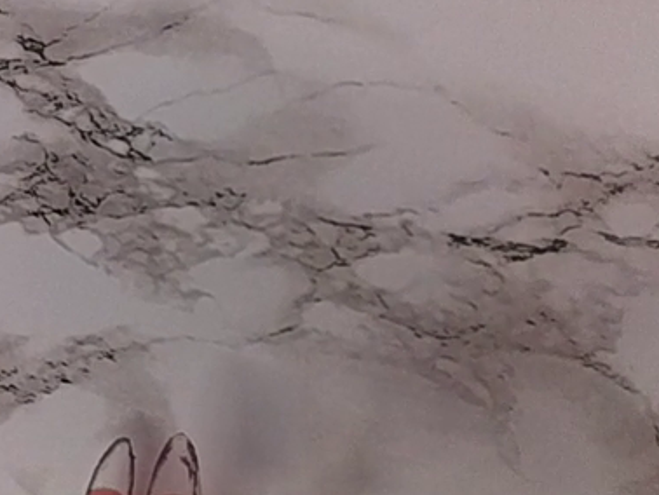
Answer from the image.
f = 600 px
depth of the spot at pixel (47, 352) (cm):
15
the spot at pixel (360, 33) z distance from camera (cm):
16
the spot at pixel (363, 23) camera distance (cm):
16
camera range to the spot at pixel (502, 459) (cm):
14
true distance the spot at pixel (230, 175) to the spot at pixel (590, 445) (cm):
12
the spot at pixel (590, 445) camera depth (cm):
13
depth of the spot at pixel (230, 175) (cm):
16
